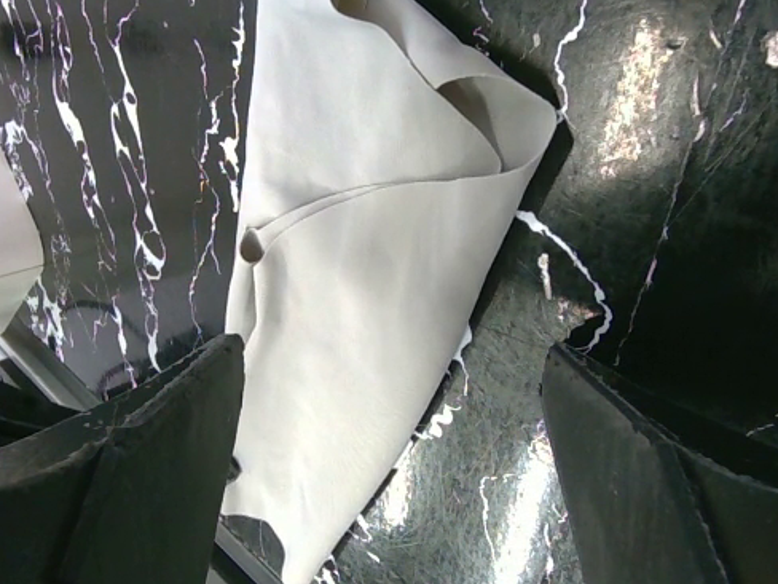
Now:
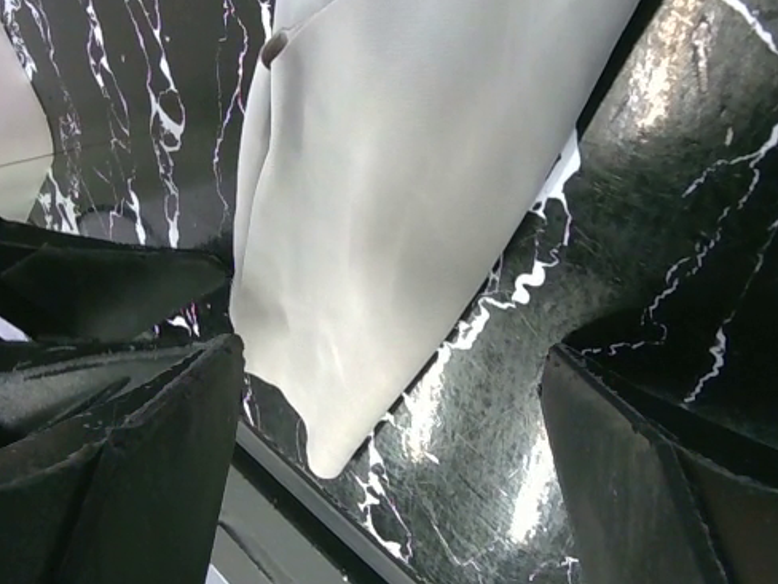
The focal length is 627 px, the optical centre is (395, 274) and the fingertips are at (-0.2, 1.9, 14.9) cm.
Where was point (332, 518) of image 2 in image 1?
out of view
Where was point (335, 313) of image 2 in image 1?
[307, 454]
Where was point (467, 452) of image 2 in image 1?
[402, 554]
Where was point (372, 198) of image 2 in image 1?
[336, 364]
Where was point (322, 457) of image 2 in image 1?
[294, 574]
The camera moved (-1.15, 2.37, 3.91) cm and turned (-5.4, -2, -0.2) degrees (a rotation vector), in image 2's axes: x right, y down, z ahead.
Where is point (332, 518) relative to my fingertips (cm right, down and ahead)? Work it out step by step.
Match in image 1: out of view, so can't triangulate
Estimated depth ≈ 27.5 cm
Right of the camera = (x − centre x) × depth / focal length = (332 − 395) × 27.5 / 627 = -2.8 cm
Down from the camera = (y − centre y) × depth / focal length = (518 − 274) × 27.5 / 627 = 10.7 cm
From the fingertips = (right, down, depth) − fingertips = (-2.8, 10.7, 27.5) − (-0.2, 1.9, 14.9) = (-2.6, 8.8, 12.6) cm
Would the fingertips close on that exact spot? no
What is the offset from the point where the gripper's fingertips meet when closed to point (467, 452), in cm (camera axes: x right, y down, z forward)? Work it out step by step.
Match in image 1: (402, 554)
Lens distortion: small
Corrected for the turn = (402, 554) rotated by (5.4, 2, 0.2) degrees = (422, 486)
Shift in x = 422 − 467 = -45 px
Pixels from centre = 422 − 395 = 27 px
Depth = (focal length × move right − pixels from centre × move ahead) / shift = (627 × (-1.15) − 27 × 3.91) / (-45) = (-721.05 − 105.57) / (-45) = -826.62 / (-45) = 18.4 cm
Right of the camera = (x − centre x) × depth / focal length = (467 − 395) × 18.4 / 627 = 2.1 cm
Down from the camera = (y − centre y) × depth / focal length = (452 − 274) × 18.4 / 627 = 5.2 cm
From the fingertips = (right, down, depth) − fingertips = (2.1, 5.2, 18.4) − (-0.2, 1.9, 14.9) = (2.3, 3.3, 3.5) cm
Would the fingertips close on that exact spot? no
